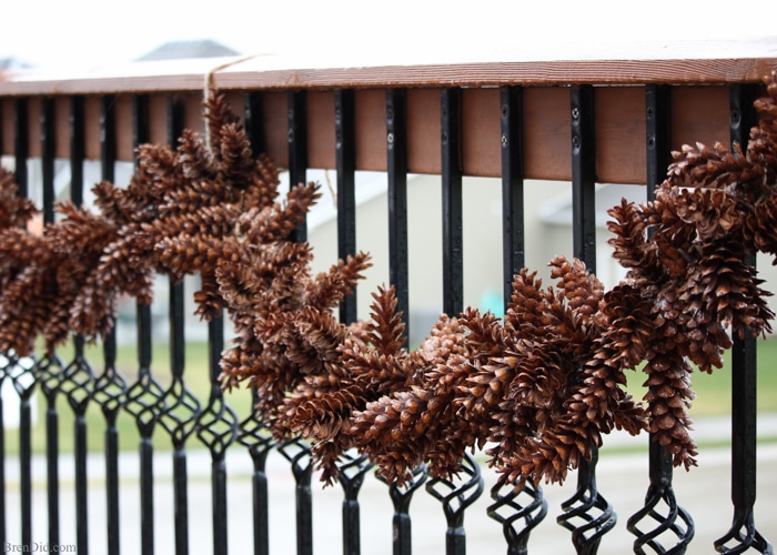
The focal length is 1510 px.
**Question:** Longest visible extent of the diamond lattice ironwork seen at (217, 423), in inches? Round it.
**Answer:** about 5 inches

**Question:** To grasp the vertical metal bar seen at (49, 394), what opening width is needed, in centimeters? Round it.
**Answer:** about 2 centimeters

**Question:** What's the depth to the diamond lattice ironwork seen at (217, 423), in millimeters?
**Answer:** about 2378 millimeters

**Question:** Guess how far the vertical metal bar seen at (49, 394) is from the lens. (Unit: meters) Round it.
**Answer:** about 2.73 meters

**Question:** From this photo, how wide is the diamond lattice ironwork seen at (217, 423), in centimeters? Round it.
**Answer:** about 7 centimeters

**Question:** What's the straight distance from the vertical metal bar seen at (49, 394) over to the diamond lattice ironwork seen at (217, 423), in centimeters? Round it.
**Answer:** about 49 centimeters

